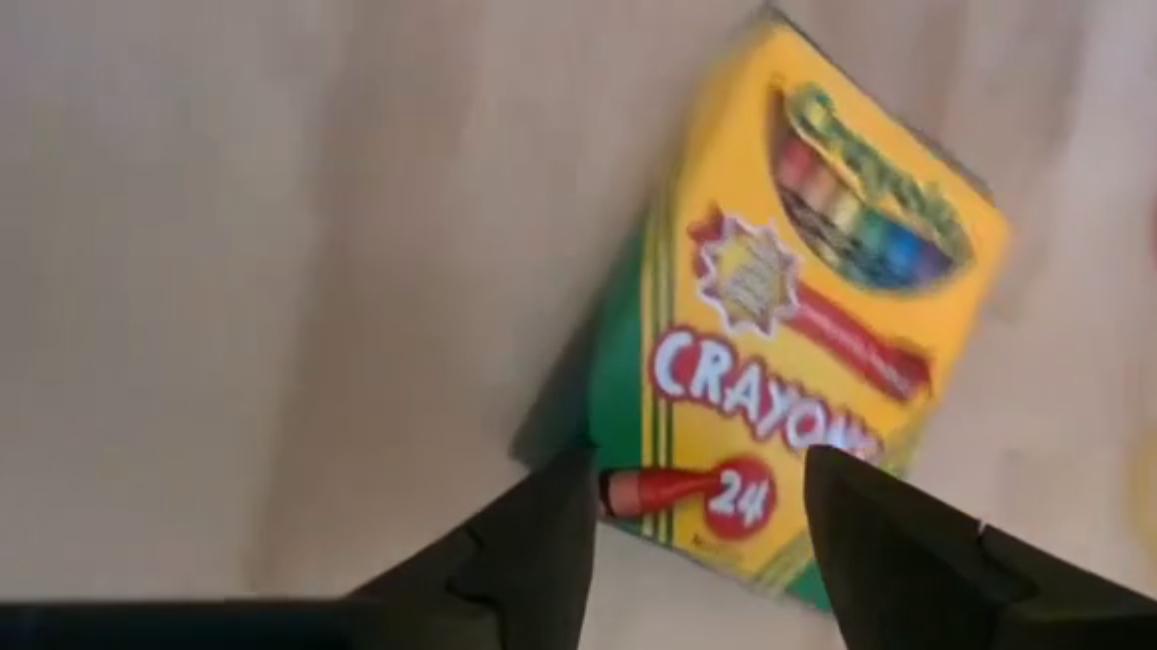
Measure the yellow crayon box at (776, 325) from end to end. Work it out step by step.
Physical span ≈ 9.6 cm
Edge pixels: (662, 544), (886, 115)
Span in pixels = √((886 − 662)² + (544 − 115)²) = 484 px
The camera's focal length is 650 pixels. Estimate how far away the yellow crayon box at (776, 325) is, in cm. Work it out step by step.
Distance = focal length × physical span / span in pixels = 650 × 9.6 / 484 = 12.9 cm
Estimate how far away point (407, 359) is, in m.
0.123
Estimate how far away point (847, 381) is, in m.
0.128
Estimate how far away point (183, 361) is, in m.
0.110
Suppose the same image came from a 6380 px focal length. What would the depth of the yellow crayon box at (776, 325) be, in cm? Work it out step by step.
Distance = focal length × physical span / span in pixels = 6380 × 9.6 / 484 = 126.5 cm
